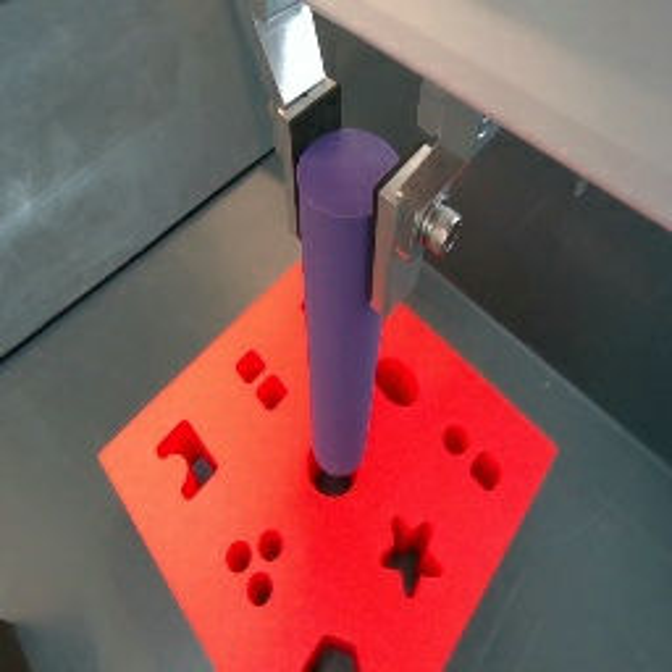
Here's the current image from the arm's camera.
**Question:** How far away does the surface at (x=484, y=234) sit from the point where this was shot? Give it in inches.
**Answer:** Approx. 14.4 in.

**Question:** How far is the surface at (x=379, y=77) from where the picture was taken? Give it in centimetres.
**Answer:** Approx. 39.1 cm.

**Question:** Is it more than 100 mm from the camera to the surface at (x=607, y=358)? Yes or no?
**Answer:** Yes.

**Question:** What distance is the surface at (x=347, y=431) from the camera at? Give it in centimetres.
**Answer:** Approx. 19.6 cm.

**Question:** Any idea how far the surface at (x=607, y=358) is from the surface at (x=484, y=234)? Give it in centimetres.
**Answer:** Approx. 12.5 cm.

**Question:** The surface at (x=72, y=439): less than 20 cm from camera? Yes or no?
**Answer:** No.

